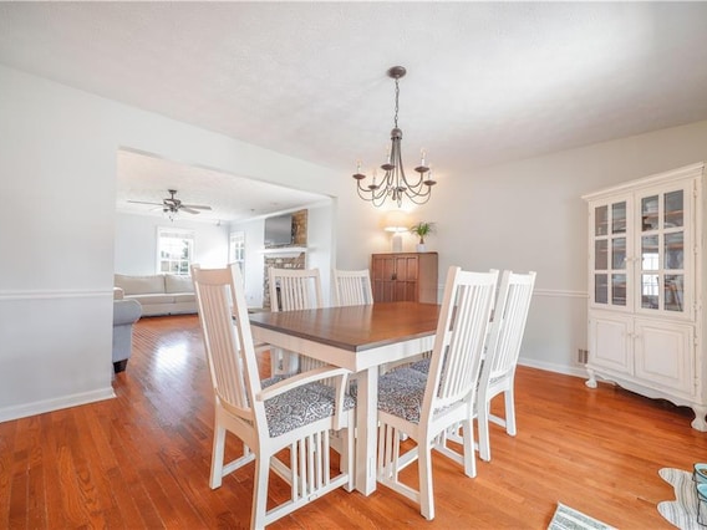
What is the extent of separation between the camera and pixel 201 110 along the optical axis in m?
2.73

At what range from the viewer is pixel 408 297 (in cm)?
431

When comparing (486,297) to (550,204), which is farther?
(550,204)

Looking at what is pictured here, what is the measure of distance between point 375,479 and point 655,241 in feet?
9.23

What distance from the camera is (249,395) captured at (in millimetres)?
1250

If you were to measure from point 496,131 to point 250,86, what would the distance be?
218cm

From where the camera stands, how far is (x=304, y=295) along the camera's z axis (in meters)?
2.64

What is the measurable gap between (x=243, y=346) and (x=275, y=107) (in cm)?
217

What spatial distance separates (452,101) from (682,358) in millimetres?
2542

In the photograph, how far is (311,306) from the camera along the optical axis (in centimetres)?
269

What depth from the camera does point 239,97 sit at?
2524mm

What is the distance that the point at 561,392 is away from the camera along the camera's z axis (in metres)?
2.95

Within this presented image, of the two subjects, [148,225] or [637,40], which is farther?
[148,225]

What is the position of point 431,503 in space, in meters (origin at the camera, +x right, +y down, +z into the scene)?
(0.33, 1.01, 1.41)

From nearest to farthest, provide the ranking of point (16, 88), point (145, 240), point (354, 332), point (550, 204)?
point (354, 332) → point (16, 88) → point (550, 204) → point (145, 240)

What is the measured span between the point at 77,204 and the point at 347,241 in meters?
2.87

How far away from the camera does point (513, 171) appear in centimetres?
391

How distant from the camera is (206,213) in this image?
24.9 ft

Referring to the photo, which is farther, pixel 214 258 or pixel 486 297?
pixel 214 258

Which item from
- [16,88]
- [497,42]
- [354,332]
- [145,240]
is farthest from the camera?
[145,240]

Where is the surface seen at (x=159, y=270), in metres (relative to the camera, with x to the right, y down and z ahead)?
(-4.69, 0.13, 7.92)

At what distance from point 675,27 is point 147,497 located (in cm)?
353

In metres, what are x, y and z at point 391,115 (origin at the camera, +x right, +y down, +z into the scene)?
(0.32, -1.26, 2.76)
